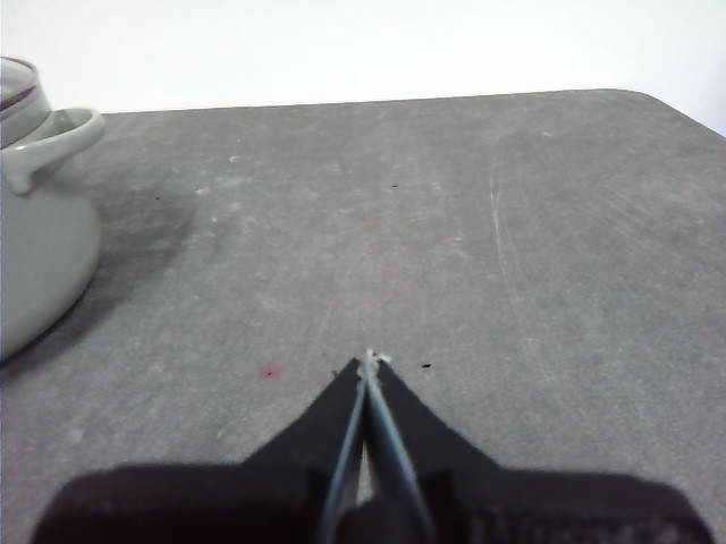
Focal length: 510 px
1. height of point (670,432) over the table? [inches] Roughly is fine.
0
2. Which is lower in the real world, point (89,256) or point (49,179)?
point (89,256)
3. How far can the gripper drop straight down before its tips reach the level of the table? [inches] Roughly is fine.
5
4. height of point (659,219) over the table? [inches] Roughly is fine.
0
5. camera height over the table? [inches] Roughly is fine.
8
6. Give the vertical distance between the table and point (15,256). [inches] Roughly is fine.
3
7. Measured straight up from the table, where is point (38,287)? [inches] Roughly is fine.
2
